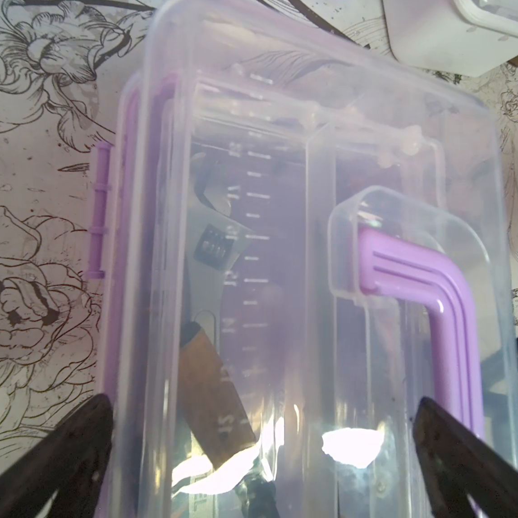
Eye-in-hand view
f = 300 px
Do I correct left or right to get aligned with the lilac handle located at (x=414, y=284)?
right

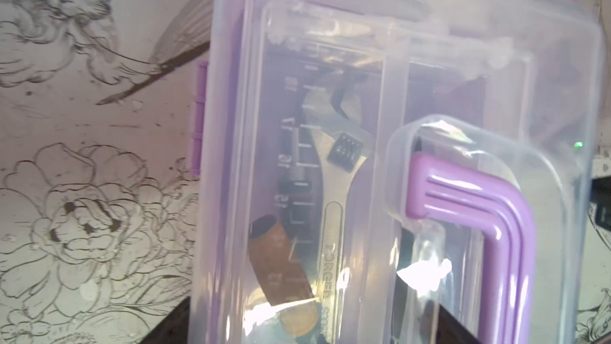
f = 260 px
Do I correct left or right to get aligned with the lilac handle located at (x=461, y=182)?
right

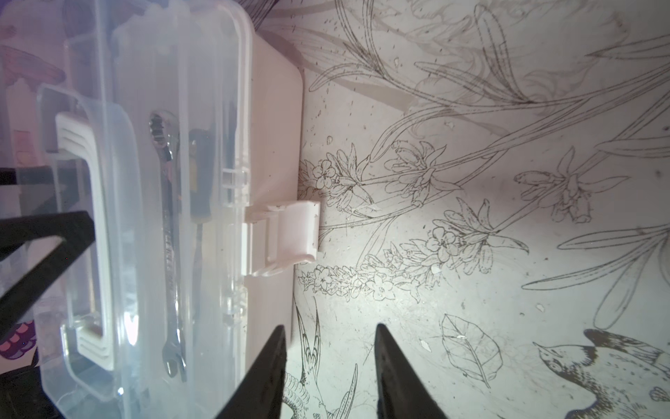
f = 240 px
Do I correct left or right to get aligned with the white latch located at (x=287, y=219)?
left

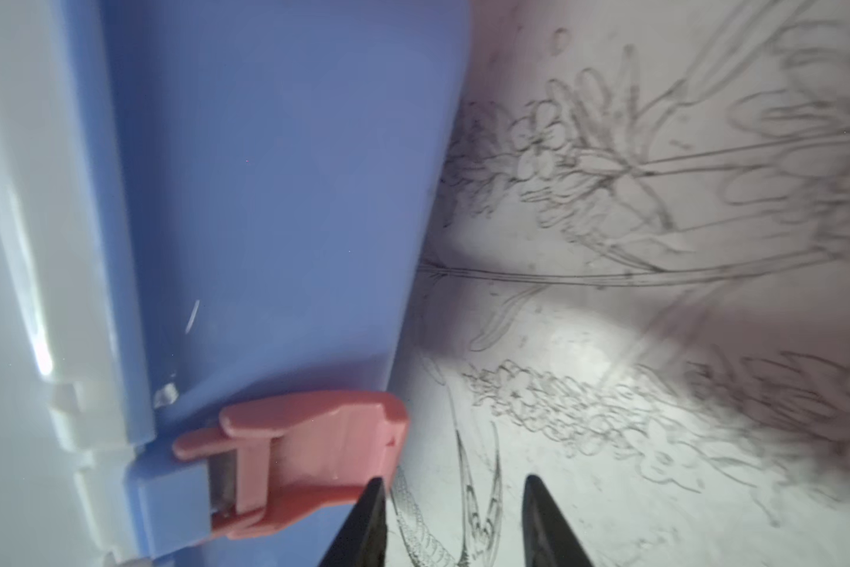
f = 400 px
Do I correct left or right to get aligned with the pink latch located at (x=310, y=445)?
left

